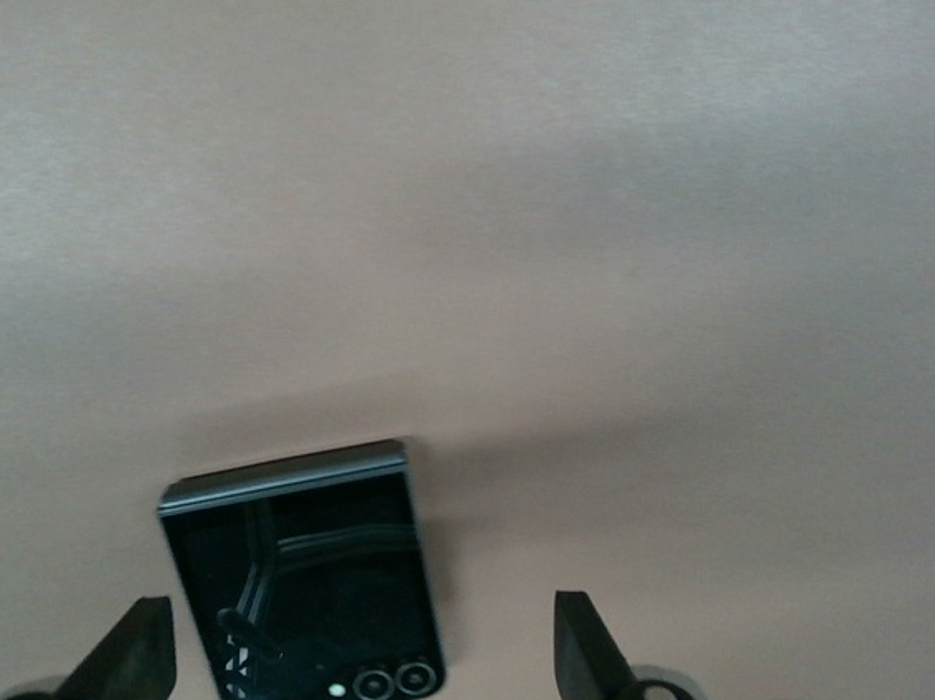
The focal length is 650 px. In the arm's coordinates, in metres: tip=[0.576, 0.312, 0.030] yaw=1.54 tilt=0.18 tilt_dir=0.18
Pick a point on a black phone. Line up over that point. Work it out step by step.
Black phone: at (296, 551)
Going straight down, the gripper lands at: (369, 558)
Gap right in the picture ≈ -0.020 m
Gap up in the picture ≈ 0.003 m
Picture right, in the arm's axes = (cos(yaw), sin(yaw)) = (cos(1.54), sin(1.54)) = (0.031, 1.000)
Picture up, in the arm's axes = (-sin(yaw), cos(yaw)) = (-1.000, 0.031)
Move = gap right × picture right + gap up × picture up = -0.020 × (0.031, 1.000) + 0.003 × (-1.000, 0.031) = (-0.004, -0.020) m
New position = tip + move = (0.576, 0.312) + (-0.004, -0.020) = (0.572, 0.292) m
Distance to move = √((-0.004)² + (-0.020)²) = 0.02040 m
Already lined up (within 0.02 m)? 0.02040 ≥ 0.02, so no
